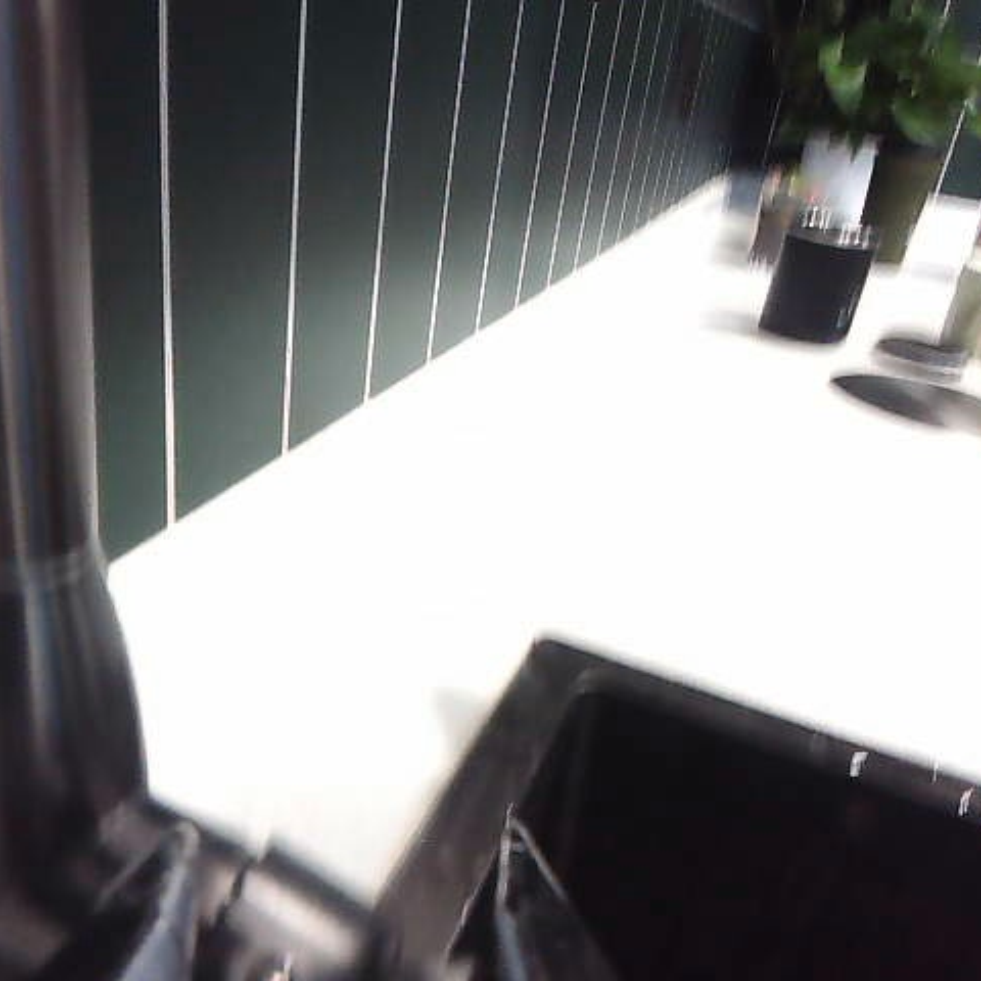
If the dark cup @ (822, 266) were in the middle of the frame, which direction, left or right, would the camera turn to put the faucet @ (64, 873) there instead? Answer: left
Panning a tight window horizontally from the dark cup @ (822, 266) toward the faucet @ (64, 873): is that a pan to the left or right? Answer: left
